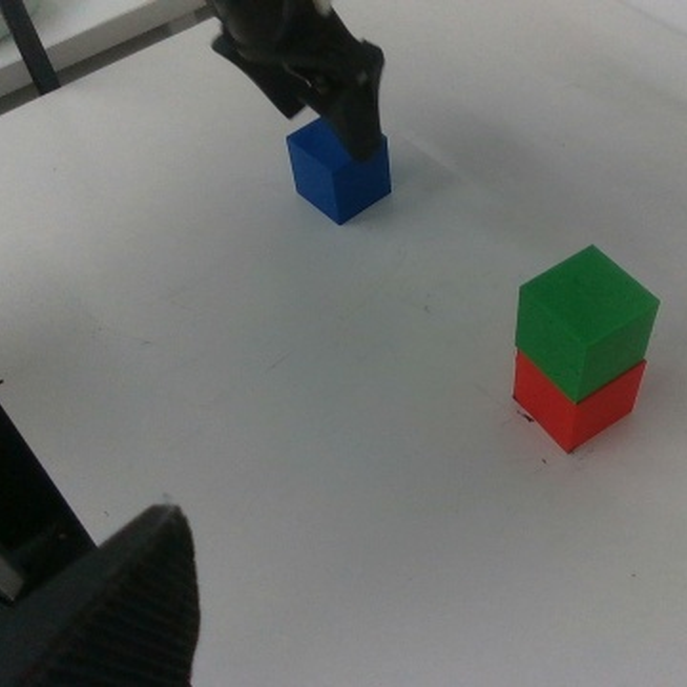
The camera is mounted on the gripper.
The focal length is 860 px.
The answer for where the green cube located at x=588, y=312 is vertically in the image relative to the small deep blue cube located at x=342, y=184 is down.
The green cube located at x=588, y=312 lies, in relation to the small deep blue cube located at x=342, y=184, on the right side of it in the image.
